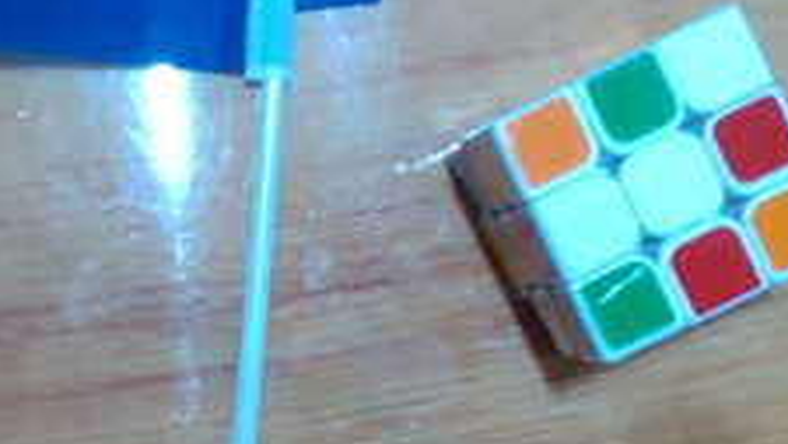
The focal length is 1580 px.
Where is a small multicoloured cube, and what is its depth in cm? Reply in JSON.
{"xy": [642, 183], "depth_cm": 31.9}
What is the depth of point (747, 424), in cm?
37.7
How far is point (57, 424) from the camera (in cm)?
37.8
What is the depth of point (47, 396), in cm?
37.8
